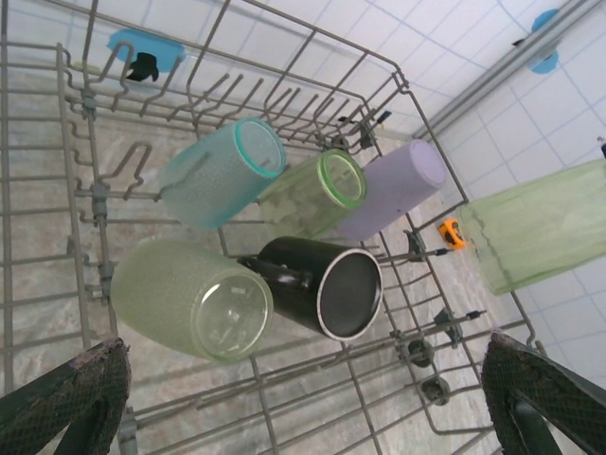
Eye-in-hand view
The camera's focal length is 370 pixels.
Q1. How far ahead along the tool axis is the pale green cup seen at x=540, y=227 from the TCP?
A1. 19.1 centimeters

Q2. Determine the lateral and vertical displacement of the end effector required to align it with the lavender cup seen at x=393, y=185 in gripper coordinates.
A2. 9.6 centimeters right, 7.0 centimeters down

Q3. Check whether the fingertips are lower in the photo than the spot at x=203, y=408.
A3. no

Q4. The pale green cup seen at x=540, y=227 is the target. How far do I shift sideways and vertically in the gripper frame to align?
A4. 18.7 centimeters right, 6.0 centimeters down

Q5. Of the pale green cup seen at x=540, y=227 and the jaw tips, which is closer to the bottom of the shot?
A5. the jaw tips

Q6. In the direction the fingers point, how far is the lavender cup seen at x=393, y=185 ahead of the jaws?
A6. 30.9 centimeters

